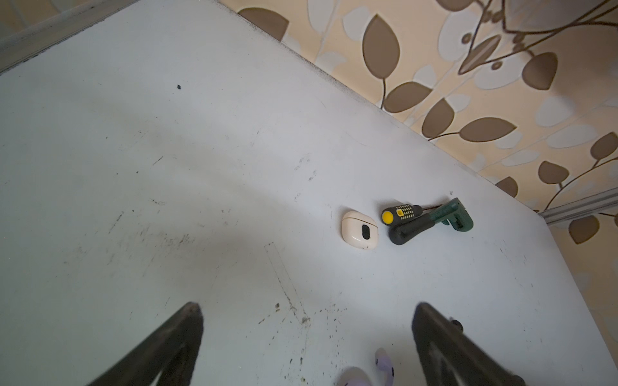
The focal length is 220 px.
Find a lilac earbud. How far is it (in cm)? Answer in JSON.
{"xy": [383, 361], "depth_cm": 23.4}
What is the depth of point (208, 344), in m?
0.18
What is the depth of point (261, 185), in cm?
27.1
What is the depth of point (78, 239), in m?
0.17
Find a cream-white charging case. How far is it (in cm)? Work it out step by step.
Pixel: (359, 227)
Endpoints: (341, 225), (378, 235)
Apparent span = sqrt((378 - 341)**2 + (235 - 225)**2) = 38 px
Real span ~ 5.2 cm
Depth = focal length * real span / apparent span = 220 * 5.2 / 38 = 30.1 cm
